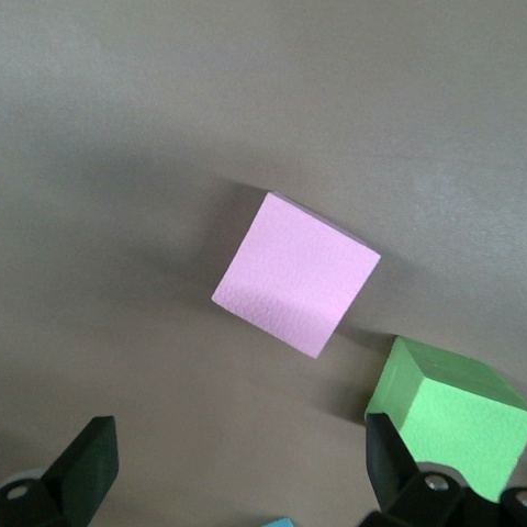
Input: If the pink block located at [298, 271] rolls and bumps the green block located at [459, 417], does the green block located at [459, 417] get pushed right or left as the camera sees it?
Output: right
Input: Which side of the photo, bottom or top, should a crop start from so that the green block located at [459, 417] disappears before the pink block located at [298, 271]?
Output: bottom
Input: To decrease the gap between the green block located at [459, 417] and the pink block located at [298, 271] by moving only the green block located at [459, 417], do I sweep it right or left in the image?
Output: left
